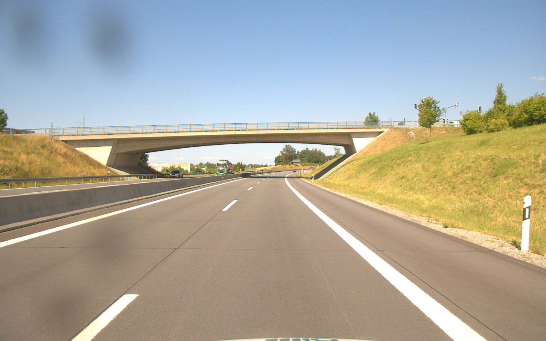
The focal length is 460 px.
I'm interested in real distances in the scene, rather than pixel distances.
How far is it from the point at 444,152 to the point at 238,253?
3123 centimetres

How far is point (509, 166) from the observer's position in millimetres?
22381

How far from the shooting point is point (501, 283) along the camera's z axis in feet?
20.9

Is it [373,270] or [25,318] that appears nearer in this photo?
[25,318]

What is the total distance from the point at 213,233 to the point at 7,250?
4254mm

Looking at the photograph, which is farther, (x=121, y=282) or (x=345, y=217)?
(x=345, y=217)

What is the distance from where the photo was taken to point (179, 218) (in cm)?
1441

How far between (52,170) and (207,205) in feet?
136

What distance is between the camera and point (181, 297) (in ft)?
18.2

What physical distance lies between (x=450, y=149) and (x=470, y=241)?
27856 mm

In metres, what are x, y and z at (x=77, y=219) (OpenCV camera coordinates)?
(-5.94, 1.46, 13.61)

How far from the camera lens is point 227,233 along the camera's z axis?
35.8 feet

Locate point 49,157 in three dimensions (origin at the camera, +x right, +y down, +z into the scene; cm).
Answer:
(-2830, -124, 5705)

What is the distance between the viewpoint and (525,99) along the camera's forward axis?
112 feet

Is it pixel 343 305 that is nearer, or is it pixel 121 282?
pixel 343 305

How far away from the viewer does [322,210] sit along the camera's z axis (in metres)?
17.7

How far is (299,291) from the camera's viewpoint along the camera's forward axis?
5.81 metres

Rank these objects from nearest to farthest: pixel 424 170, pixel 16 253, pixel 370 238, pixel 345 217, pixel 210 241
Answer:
pixel 16 253 < pixel 210 241 < pixel 370 238 < pixel 345 217 < pixel 424 170

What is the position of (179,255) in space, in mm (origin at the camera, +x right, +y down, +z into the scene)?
(-1738, 1483, 8172)

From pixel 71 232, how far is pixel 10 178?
38218mm

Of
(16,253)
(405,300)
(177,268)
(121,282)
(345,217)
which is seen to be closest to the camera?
(405,300)

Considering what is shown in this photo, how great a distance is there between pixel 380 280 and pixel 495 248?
14.2 feet

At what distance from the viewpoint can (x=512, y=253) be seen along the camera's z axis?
882 cm
